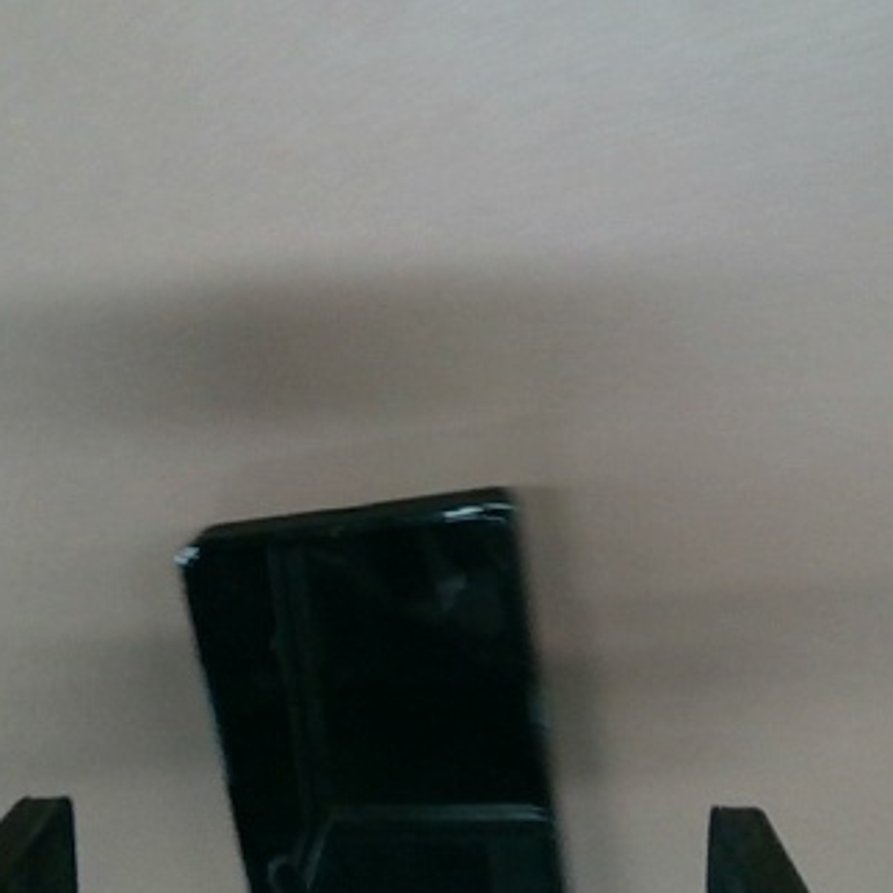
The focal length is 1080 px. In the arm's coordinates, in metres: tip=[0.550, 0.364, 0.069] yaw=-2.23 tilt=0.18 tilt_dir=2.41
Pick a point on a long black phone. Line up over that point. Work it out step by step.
Long black phone: pixel (385, 775)
Going straight down, the gripper lands at: (415, 649)
Gap right in the picture: about -0.007 m
Gap up in the picture: about -0.028 m
Picture right, in the arm's axes = (cos(yaw), sin(yaw)) = (cos(-2.23), sin(-2.23)) = (-0.612, -0.790)
Picture up, in the arm's axes = (-sin(yaw), cos(yaw)) = (0.790, -0.612)
Move = gap right * picture right + gap up * picture up = -0.007 * (-0.612, -0.790) + (-0.028) * (0.790, -0.612) = (-0.018, 0.023) m
Target = tip + move = (0.550, 0.364) + (-0.018, 0.023) = (0.532, 0.387) m
Length of the move = sqrt((-0.018)^2 + 0.023^2) = 0.029 m
Lined up before the move (within 0.02 m)? 0.029 >= 0.02, so no
